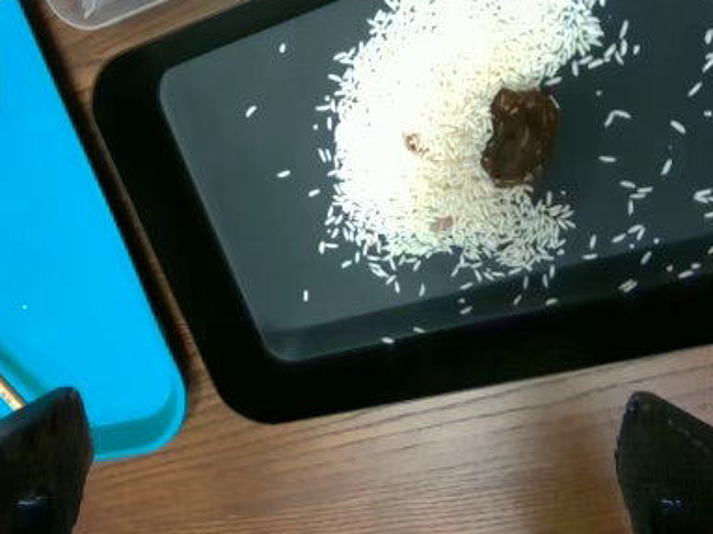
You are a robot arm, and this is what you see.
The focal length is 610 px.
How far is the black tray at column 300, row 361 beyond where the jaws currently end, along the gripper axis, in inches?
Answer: 7.4 in
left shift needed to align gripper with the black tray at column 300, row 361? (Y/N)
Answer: Y
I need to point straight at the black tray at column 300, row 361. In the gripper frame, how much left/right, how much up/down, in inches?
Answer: left: 1.1 in, then down: 5.6 in
